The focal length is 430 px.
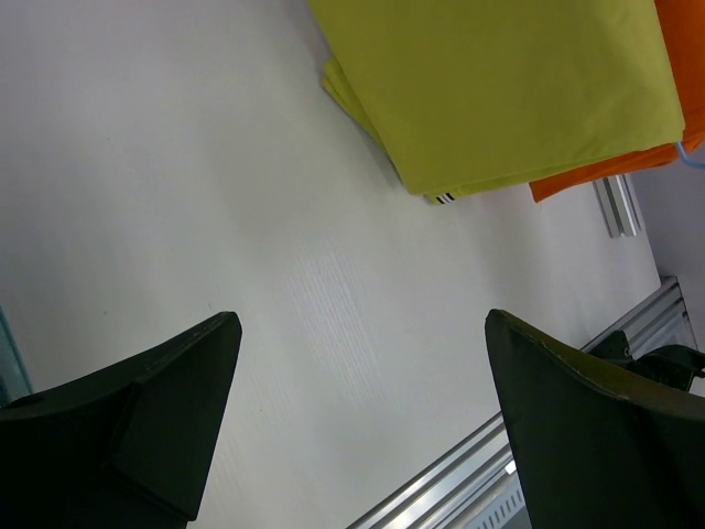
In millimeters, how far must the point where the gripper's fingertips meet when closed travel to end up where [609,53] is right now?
282

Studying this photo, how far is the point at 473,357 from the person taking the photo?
21.86 inches

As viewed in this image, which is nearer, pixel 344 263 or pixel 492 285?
pixel 344 263

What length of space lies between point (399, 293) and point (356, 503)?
234mm

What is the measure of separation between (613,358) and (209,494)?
23.56 inches

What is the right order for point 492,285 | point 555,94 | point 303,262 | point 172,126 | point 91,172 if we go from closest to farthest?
point 555,94
point 91,172
point 172,126
point 303,262
point 492,285

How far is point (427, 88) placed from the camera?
393 mm

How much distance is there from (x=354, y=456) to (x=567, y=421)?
0.417 m

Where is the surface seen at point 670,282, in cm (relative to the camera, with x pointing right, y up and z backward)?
(58.6, -3.3, -79.9)

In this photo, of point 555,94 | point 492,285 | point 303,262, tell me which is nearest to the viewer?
point 555,94

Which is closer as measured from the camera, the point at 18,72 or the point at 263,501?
the point at 18,72

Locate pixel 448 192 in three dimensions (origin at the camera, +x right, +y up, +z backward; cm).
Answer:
(10.7, 8.6, -50.8)

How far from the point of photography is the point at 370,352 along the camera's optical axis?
48.4 cm

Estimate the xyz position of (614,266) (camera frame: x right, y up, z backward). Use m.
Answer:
(0.430, -0.002, -0.717)

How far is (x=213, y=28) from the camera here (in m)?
0.426

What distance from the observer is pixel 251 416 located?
417mm

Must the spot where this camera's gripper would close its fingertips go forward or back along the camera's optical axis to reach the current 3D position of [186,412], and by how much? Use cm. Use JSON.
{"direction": "back", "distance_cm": 4.3}

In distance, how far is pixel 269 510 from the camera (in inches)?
16.46

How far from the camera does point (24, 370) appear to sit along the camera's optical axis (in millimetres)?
276

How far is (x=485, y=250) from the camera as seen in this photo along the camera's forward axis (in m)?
0.578

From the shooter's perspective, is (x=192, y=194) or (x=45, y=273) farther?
(x=192, y=194)

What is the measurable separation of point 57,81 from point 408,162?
0.326 meters

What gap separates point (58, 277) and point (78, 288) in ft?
0.055

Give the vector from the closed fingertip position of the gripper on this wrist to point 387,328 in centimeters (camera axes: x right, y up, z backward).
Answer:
(3.2, -5.4, -34.7)

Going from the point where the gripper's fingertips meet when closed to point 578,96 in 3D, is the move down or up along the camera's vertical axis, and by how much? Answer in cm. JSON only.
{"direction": "up", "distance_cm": 14.6}

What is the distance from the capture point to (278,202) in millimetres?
445

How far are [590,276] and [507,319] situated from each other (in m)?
0.645
